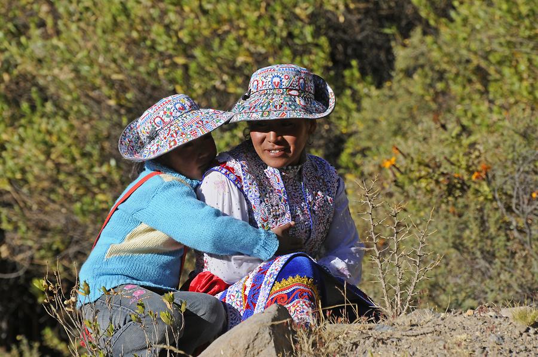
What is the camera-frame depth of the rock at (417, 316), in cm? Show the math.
Edges: (398, 324), (435, 311)
Actual size parallel to the image plane ≈ 17.4 cm
Apparent size = √((435 − 398)² + (324 − 311)²) = 39 px
Focal length ≈ 1490 px
Distance = focal length × actual size / apparent size = 1490 × 17.4 / 39 = 664.8 cm
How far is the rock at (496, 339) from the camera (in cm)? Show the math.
Edges: (489, 337), (504, 341)
Actual size parallel to the image plane ≈ 6.0 cm
Apparent size = √((504 − 489)² + (341 − 337)²) = 16 px
Distance = focal length × actual size / apparent size = 1490 × 6.0 / 16 = 558.8 cm
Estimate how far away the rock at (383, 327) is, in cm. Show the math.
Edges: (375, 326), (393, 329)
Actual size parallel to the image plane ≈ 8.0 cm
Apparent size = √((393 − 375)² + (329 − 326)²) = 18 px
Distance = focal length × actual size / apparent size = 1490 × 8.0 / 18 = 662.2 cm
